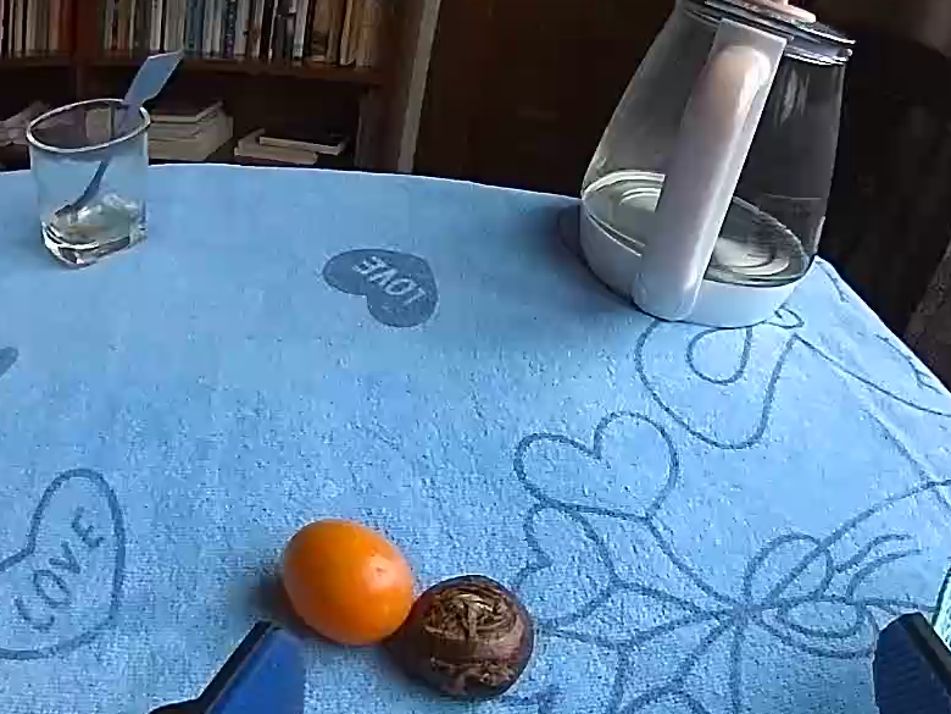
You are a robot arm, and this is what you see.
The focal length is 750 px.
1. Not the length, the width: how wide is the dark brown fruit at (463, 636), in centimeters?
3.8 cm.
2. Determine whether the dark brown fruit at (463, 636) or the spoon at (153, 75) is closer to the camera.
The dark brown fruit.
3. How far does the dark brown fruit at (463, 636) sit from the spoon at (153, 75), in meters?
0.292 m.
